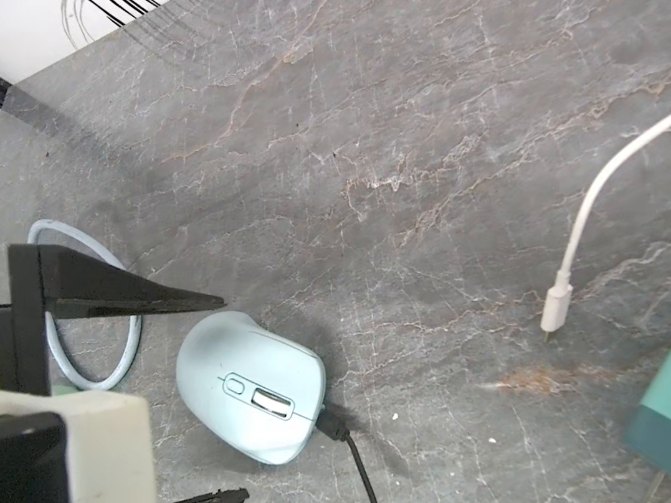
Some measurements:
the wireless mouse @ (247, 376) grasp width: 56 mm
